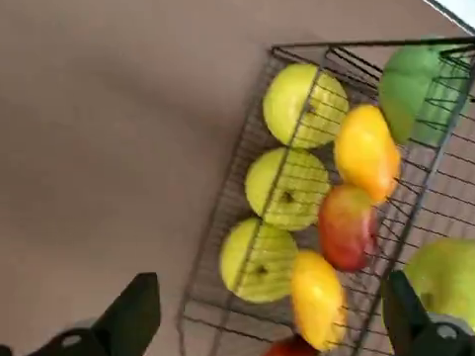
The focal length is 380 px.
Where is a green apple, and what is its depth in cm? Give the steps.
Position in the image: (321, 113)
Opposite edges: (286, 143), (322, 71)
Apparent size = √((322 - 286)² + (143 - 71)²) = 80 px
Physical size ≈ 10.2 cm
Distance = focal length · physical size / apparent size = 380 · 10.2 / 80 = 48.4 cm
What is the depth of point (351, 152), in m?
0.374
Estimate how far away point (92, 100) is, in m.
0.536
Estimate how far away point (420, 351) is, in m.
0.089
